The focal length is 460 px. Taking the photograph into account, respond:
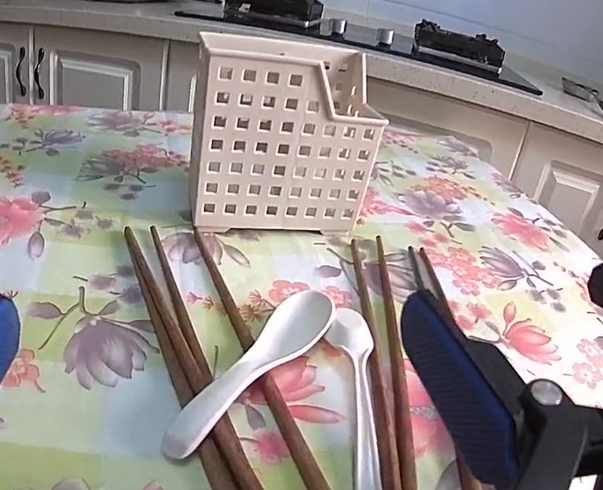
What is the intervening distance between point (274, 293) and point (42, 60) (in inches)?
38.14

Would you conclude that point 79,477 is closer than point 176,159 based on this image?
Yes

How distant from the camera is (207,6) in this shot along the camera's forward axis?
1.060 meters

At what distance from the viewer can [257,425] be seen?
0.761 feet

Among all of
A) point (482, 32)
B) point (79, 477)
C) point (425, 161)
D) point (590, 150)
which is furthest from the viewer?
point (482, 32)

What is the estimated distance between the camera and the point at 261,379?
0.842 ft

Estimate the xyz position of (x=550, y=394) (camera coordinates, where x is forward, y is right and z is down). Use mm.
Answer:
(77, 49, 30)

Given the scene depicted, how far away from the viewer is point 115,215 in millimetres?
363

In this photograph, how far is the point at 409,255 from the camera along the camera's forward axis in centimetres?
40.3

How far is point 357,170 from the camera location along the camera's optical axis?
376 millimetres

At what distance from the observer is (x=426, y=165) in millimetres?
616

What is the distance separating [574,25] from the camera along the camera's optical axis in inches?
45.14

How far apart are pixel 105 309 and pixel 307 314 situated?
0.420 ft

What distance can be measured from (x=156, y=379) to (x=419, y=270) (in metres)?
0.230

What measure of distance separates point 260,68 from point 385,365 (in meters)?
0.215

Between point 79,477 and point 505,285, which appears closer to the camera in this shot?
point 79,477

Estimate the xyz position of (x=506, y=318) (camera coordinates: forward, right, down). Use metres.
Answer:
(0.351, 0.169, 0.065)

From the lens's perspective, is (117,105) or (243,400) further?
(117,105)

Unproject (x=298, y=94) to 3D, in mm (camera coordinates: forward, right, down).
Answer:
(321, 0, -108)

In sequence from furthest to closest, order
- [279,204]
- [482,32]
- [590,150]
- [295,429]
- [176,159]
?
[482,32] → [590,150] → [176,159] → [279,204] → [295,429]

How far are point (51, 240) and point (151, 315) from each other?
0.112 m

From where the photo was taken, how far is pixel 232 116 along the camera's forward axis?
318mm

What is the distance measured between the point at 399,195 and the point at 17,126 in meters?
0.462
